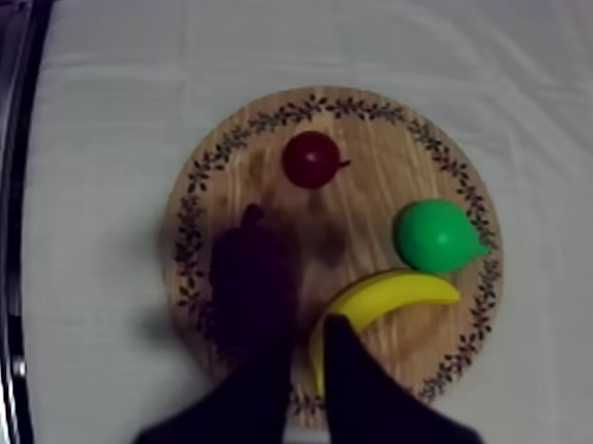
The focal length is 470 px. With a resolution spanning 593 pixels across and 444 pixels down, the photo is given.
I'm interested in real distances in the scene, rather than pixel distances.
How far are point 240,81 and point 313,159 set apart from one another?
11.2cm

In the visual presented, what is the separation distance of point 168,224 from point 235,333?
0.102 metres

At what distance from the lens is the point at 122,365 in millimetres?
346

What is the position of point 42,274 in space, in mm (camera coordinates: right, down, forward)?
(-215, 44, 350)

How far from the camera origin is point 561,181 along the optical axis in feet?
1.469

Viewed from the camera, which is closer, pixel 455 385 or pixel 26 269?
pixel 26 269

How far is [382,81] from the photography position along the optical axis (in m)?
0.437

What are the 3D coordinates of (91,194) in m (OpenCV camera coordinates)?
(-0.176, -0.024, 0.371)

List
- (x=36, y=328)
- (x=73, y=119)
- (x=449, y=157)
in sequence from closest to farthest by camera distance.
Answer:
(x=36, y=328) → (x=73, y=119) → (x=449, y=157)

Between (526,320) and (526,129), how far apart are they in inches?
8.04

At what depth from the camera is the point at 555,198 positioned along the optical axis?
44.2cm

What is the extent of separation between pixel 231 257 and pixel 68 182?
0.522 feet

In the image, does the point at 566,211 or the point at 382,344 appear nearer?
the point at 382,344

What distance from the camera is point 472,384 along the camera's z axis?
38.7 cm

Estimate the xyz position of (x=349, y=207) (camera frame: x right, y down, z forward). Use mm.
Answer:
(46, -13, 404)

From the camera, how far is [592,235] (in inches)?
17.35

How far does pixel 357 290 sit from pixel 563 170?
285mm

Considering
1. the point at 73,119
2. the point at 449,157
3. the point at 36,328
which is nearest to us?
the point at 36,328

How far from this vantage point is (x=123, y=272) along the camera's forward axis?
36.3 cm

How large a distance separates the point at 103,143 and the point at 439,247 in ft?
0.975

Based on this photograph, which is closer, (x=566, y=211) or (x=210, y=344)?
(x=210, y=344)

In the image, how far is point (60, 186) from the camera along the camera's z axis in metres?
0.368

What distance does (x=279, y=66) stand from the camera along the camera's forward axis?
0.423m
